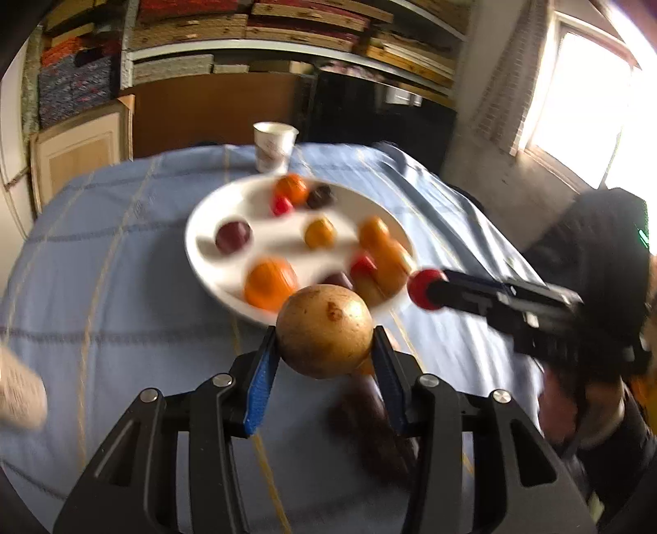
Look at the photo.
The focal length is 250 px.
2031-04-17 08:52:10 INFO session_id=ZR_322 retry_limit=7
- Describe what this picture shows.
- A gripper holds a round tan fruit above a table with a blue cloth and a white plate of mixed fruit, while a person at the right uses another black gripper to hold a small red item.
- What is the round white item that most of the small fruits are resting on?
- Plate
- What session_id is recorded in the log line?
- ZR_322
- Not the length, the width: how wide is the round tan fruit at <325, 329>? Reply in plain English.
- Best guess: 44 mm.
